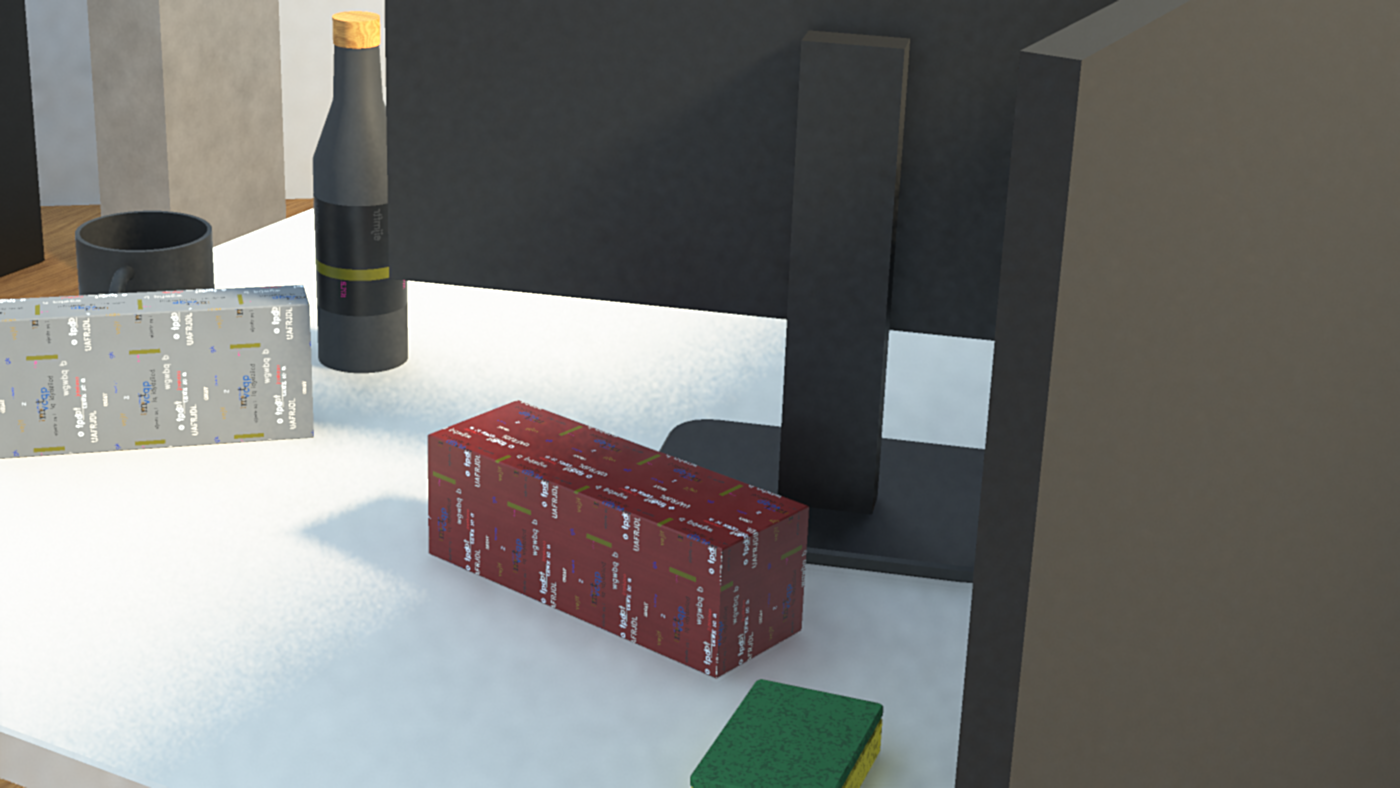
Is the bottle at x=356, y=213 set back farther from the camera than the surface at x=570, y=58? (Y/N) Y
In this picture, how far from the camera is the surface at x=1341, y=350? 1.14 meters
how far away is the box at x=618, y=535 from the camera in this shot 1.15 meters
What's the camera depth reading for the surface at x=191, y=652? 1.14 meters
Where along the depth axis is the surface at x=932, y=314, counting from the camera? 1.27 meters
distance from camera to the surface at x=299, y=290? 1.38 meters
